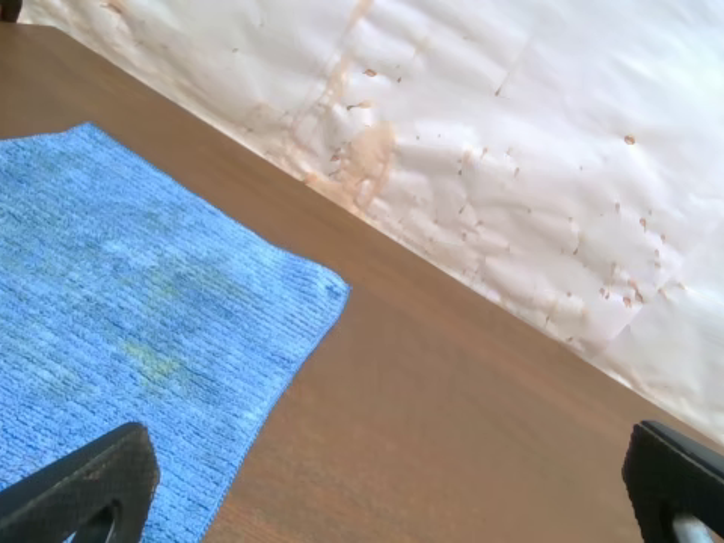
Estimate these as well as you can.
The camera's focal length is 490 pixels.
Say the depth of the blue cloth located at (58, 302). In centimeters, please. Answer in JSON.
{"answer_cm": 30.3}
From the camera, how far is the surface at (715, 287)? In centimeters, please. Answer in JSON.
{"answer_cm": 57.3}
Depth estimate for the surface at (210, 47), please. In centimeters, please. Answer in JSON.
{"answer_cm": 59.8}
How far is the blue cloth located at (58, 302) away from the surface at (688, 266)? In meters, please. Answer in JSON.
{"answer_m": 0.638}
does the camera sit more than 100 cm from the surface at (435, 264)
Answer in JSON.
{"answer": false}
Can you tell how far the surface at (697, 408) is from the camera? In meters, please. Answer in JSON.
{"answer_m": 0.631}
